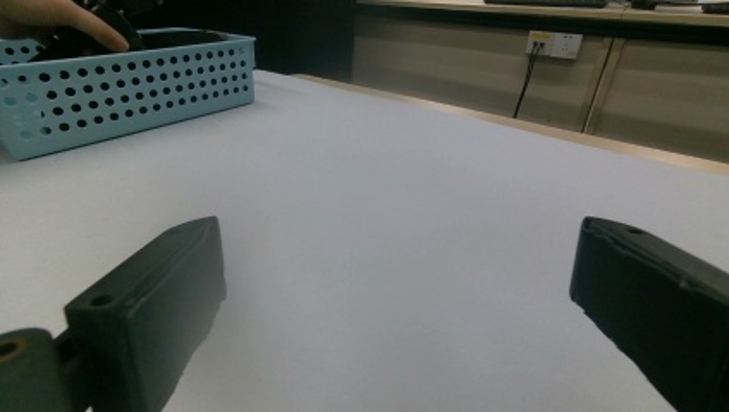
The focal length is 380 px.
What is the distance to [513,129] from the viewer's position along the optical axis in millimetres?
429

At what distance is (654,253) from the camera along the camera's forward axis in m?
0.07

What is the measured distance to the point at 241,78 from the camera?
1.590 ft

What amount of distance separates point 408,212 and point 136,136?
320 mm

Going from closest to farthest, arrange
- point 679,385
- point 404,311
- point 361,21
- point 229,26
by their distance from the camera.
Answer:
point 679,385, point 404,311, point 229,26, point 361,21

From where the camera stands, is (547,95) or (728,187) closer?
(728,187)

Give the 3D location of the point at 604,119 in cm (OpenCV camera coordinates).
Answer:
(84.2, -30.3, 130.1)

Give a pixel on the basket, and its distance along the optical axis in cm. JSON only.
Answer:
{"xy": [129, 84], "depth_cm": 38.7}

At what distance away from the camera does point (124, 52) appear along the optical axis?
390 millimetres

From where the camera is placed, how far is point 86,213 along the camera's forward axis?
276mm

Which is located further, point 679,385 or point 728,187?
point 728,187

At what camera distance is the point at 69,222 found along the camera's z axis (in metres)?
0.27

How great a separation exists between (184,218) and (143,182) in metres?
0.08

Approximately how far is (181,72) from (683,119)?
4.712 feet

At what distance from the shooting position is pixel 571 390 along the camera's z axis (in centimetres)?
16.0

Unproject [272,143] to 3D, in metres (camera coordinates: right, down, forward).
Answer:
(-0.096, -0.065, 0.392)

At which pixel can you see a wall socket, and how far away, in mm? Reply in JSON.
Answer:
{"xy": [554, 43], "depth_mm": 1265}

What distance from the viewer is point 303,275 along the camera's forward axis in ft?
0.73

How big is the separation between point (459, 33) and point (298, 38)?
2.113 feet
